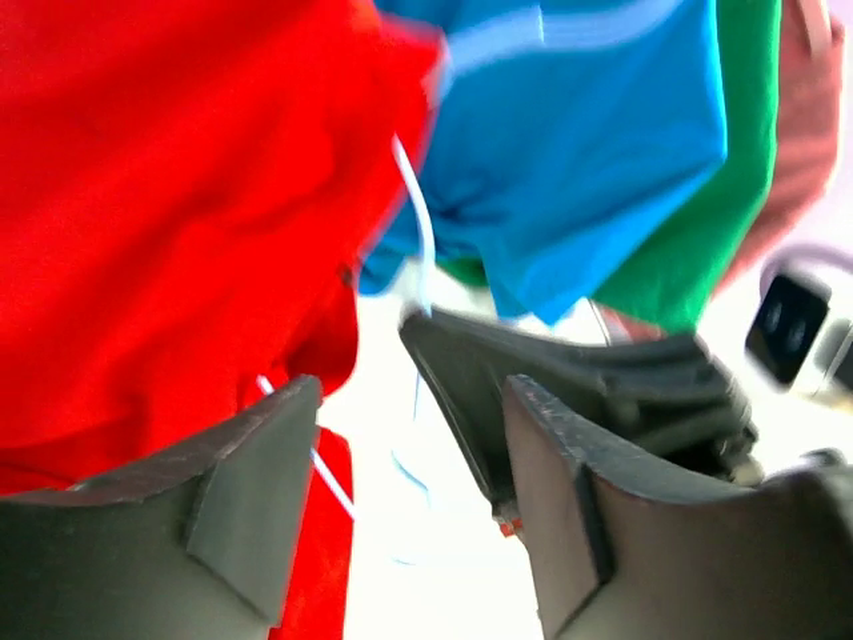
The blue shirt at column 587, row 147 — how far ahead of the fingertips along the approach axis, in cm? 27.6 cm
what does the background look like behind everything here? it's a very bright, washed-out white area with little detail visible.
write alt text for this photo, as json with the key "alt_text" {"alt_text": "Close-up from a robot gripper's camera, with dark jaws in front of red, blue, green and pinkish fabric over a bright white background"}
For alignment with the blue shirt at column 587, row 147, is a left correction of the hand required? No
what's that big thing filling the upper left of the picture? a piece of red fabric
